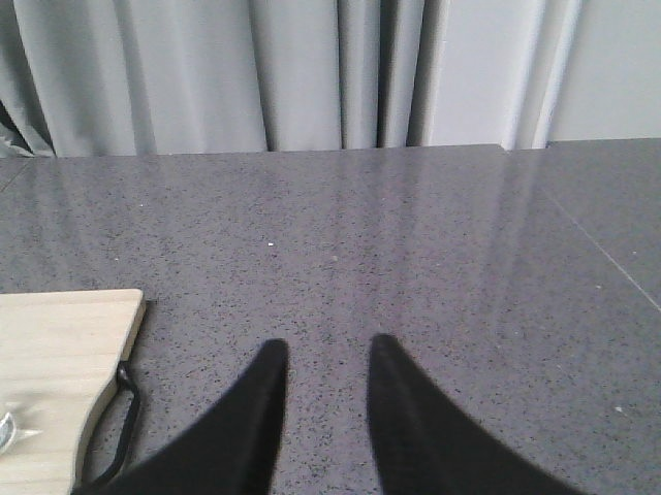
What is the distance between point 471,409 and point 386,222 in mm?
262

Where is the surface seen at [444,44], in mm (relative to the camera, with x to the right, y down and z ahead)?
(149, -261, 689)

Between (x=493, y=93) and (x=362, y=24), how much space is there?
0.725ft

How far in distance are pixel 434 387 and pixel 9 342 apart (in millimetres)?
403

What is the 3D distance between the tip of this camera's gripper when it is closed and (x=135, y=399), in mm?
288

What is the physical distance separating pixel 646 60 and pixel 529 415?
61.7 centimetres

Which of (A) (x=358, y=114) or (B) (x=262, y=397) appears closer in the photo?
(B) (x=262, y=397)

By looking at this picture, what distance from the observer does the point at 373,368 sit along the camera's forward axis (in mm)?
111

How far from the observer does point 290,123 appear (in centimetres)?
73.8

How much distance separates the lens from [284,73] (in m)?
0.70

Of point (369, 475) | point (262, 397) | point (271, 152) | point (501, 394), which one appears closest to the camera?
point (262, 397)

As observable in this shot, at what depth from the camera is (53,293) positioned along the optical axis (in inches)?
17.28

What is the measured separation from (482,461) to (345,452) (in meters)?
0.29

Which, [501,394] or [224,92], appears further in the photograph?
[224,92]

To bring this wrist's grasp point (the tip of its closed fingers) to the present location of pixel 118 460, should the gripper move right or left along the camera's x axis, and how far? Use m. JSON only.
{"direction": "left", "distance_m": 0.134}

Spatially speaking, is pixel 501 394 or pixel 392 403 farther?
pixel 501 394

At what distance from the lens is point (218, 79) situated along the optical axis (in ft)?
2.24

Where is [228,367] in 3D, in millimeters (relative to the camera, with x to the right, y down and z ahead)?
(-82, 102, 395)

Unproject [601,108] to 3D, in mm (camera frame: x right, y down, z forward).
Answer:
(403, -194, 770)

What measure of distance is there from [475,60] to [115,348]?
1.924ft

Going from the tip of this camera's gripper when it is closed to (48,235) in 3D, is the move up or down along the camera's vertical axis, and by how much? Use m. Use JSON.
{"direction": "up", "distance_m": 0.033}

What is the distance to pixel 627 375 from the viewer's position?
39.5cm

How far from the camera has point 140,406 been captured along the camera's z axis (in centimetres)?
36.3

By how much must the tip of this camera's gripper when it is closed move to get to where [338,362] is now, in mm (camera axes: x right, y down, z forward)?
(2, 68, 284)

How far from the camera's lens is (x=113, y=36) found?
26.02 inches

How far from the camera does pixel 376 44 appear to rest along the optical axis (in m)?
0.69

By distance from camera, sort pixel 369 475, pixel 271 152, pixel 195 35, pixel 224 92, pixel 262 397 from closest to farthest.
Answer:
pixel 262 397
pixel 369 475
pixel 195 35
pixel 224 92
pixel 271 152
